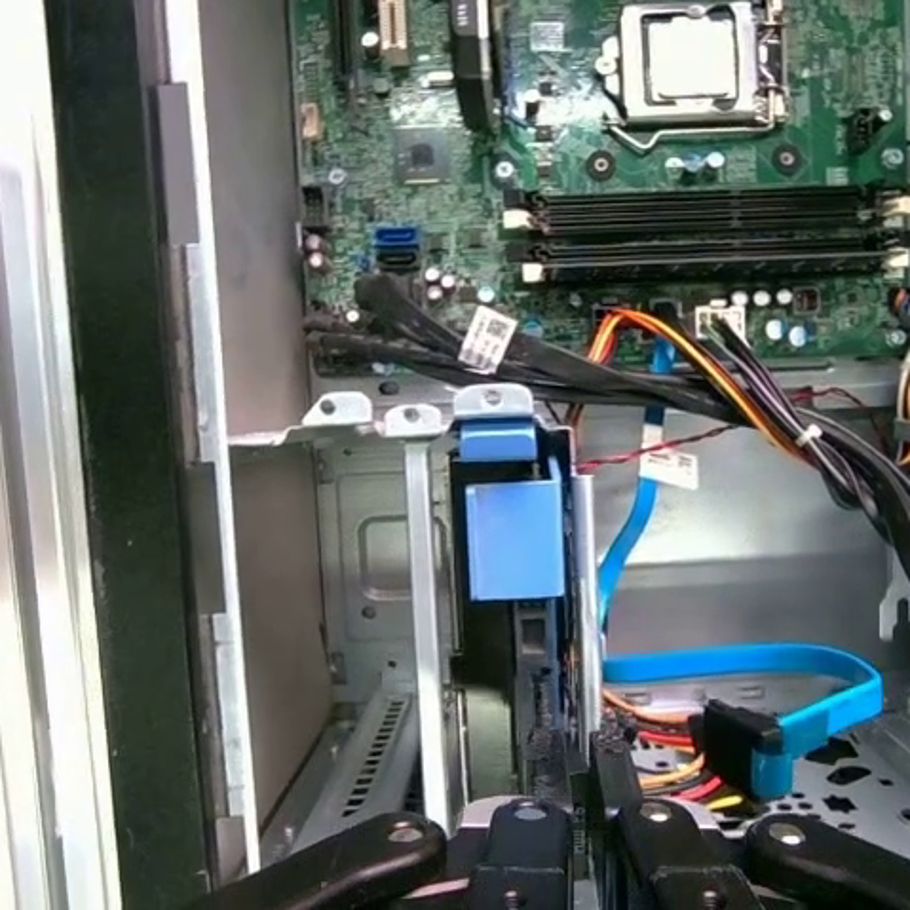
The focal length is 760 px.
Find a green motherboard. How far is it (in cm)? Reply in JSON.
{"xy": [392, 156], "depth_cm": 29.6}
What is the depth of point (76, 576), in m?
0.325
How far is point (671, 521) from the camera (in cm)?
32.9
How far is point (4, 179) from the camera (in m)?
0.312
